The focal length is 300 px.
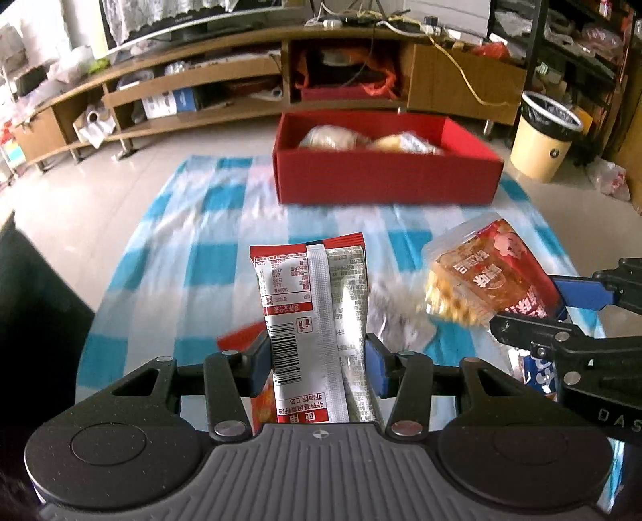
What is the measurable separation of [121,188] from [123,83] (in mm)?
410

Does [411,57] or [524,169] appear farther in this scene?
[524,169]

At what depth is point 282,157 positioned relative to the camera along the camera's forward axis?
0.986 feet

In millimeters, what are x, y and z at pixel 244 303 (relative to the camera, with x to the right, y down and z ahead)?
(-71, 29, 276)

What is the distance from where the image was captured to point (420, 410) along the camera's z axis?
6.7cm

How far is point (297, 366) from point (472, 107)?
3.476 ft

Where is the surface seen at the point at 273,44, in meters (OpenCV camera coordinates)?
(-0.148, -0.724, 0.743)

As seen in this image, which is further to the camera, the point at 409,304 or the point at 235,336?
the point at 409,304

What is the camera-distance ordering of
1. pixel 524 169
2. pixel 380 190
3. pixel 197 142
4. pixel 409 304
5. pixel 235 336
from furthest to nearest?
pixel 197 142 > pixel 524 169 > pixel 380 190 > pixel 409 304 > pixel 235 336

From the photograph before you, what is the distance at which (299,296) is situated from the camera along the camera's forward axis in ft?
0.47

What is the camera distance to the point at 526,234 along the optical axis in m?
0.33

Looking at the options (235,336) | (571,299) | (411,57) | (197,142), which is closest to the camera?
(571,299)

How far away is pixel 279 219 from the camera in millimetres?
343

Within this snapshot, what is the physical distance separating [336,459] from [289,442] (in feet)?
0.04

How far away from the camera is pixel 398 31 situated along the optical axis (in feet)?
2.20

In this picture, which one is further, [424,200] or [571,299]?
[424,200]

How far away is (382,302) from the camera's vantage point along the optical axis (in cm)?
26.0

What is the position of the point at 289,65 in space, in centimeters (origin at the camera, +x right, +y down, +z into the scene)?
(-9.7, -65.7, 78.5)

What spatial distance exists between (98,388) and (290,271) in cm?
23.8

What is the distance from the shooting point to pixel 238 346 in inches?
8.92

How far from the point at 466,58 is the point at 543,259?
0.78m

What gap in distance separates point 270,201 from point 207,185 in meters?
0.10

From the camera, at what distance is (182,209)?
0.35 m
